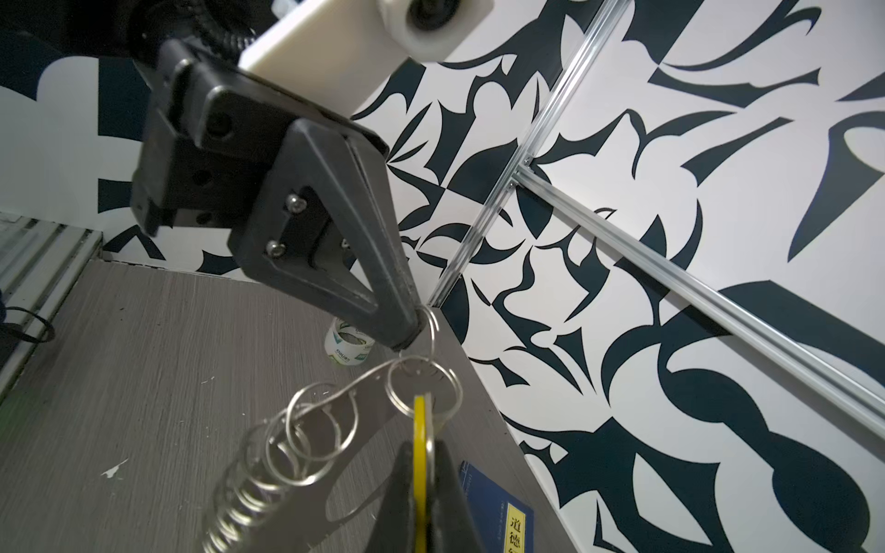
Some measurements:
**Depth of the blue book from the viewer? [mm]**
around 463 mm

